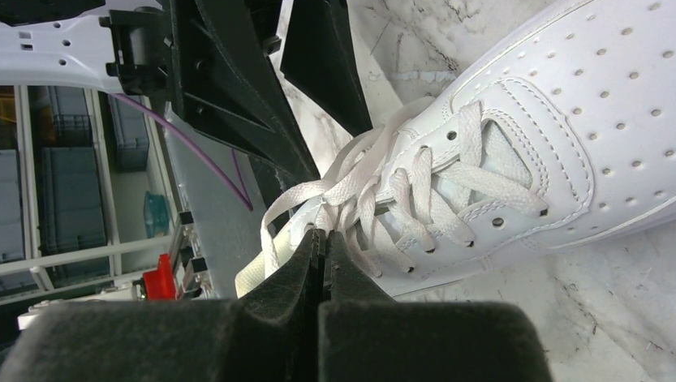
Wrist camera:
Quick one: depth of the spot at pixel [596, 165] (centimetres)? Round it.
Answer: approx. 11 centimetres
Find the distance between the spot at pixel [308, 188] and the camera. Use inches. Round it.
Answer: approx. 6 inches
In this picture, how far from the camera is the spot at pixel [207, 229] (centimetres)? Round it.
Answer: approx. 72 centimetres
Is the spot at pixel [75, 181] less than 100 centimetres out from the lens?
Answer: no
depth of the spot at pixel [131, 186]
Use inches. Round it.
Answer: approx. 89 inches
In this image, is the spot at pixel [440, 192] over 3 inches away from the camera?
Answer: yes
